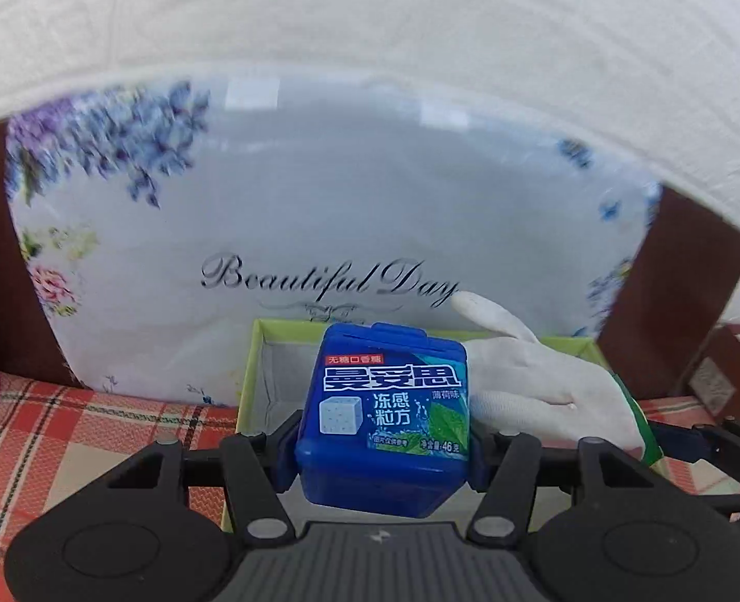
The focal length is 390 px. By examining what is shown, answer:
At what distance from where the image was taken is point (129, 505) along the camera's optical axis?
0.057m

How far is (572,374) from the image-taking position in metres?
0.146

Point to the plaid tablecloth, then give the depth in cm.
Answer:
[75,438], 24.1 cm

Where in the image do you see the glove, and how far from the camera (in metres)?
[535,387], 0.142 metres

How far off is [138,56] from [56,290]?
7.13 inches

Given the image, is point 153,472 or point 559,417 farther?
point 559,417

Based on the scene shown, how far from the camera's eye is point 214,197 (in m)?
0.209

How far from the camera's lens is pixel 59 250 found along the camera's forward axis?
207 millimetres

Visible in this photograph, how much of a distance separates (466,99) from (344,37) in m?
0.082

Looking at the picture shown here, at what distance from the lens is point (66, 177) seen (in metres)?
0.182

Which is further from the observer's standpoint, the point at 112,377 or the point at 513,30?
the point at 112,377

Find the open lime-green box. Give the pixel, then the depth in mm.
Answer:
(251, 371), 229 mm

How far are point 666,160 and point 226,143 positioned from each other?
33.4 cm

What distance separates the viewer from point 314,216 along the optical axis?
0.224 m

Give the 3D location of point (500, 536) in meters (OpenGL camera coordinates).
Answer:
(0.022, -0.040, -0.054)

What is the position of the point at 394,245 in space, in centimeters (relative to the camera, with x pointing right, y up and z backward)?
(1.5, 3.5, -24.0)

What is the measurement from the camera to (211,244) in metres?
0.226

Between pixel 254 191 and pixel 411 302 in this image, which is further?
pixel 411 302

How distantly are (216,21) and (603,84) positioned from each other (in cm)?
25.7

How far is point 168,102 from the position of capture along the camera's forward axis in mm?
175

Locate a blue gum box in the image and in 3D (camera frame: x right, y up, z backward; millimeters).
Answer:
(390,413), at (6, -33, -110)
